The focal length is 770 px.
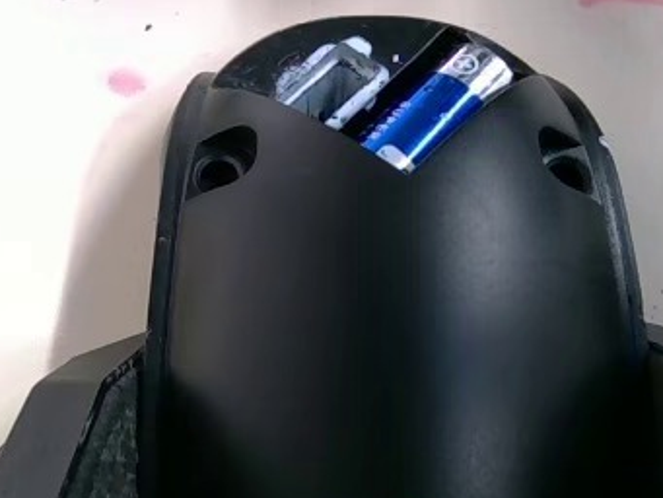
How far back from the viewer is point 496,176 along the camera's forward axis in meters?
0.093

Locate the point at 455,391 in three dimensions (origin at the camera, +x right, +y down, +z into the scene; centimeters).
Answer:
(1.3, 1.5, 8.0)

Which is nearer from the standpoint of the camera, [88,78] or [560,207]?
[560,207]

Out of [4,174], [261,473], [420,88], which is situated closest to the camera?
[261,473]

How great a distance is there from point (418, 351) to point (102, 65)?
8.3 centimetres

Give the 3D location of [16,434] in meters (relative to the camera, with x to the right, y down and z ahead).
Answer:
(-0.029, 0.017, 0.069)

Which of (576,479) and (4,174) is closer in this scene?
(576,479)

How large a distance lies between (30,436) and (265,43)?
0.064m

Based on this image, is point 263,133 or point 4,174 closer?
point 263,133

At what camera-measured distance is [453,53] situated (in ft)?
0.339

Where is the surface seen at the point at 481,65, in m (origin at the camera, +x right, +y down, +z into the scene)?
(0.020, -0.024, 0.102)

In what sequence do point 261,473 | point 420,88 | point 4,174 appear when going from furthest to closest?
point 4,174, point 420,88, point 261,473

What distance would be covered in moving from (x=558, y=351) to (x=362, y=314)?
22mm

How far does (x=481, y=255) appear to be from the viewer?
0.287 feet

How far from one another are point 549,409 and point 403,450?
0.66 inches

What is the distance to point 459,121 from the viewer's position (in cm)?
9.6

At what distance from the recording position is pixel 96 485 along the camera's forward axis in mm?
68

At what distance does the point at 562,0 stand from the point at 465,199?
76 mm

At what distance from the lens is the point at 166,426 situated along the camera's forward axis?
82 mm

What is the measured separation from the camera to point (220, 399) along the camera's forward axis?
0.080 m

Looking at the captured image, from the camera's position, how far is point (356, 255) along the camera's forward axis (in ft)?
0.283

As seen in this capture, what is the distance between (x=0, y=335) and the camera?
109 mm
